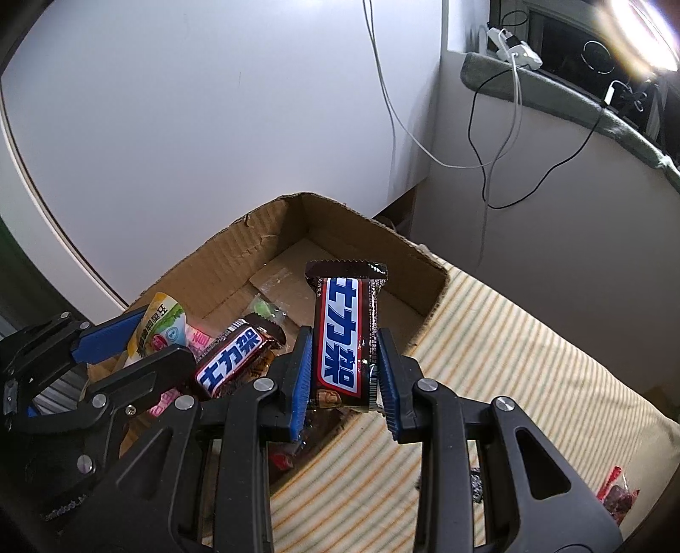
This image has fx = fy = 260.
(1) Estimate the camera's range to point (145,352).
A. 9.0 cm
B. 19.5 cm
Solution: A
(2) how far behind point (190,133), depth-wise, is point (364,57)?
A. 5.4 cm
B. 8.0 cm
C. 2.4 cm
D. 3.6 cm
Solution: B
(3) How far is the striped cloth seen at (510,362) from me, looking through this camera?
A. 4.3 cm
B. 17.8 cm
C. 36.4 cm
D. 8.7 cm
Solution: B
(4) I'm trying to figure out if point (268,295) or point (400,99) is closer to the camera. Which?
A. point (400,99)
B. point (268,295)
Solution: B
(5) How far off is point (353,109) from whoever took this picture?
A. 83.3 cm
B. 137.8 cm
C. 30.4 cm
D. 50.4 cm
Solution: C
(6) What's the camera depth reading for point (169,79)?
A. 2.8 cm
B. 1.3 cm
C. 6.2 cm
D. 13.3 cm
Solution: D
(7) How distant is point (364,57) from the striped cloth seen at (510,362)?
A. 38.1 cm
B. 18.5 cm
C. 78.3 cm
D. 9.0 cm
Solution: A
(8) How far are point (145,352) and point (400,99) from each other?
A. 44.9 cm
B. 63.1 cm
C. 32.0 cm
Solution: A
